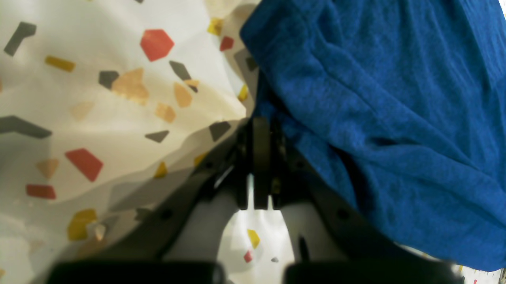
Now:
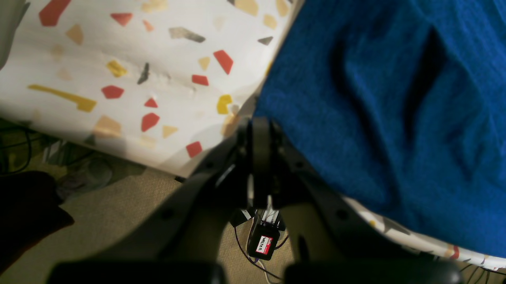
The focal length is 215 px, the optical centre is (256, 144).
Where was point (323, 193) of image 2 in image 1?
on the gripper
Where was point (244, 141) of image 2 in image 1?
on the gripper
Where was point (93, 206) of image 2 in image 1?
out of view
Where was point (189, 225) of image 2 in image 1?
on the gripper
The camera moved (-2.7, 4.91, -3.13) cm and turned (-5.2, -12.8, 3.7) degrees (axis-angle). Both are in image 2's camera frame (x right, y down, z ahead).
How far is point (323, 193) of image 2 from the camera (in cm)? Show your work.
Same point in image 1: it moves with the camera, so can't triangulate
Depth by eye ≈ 7.0 cm
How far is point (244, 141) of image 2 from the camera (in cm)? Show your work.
Same point in image 1: it moves with the camera, so can't triangulate
Depth by eye ≈ 9.9 cm
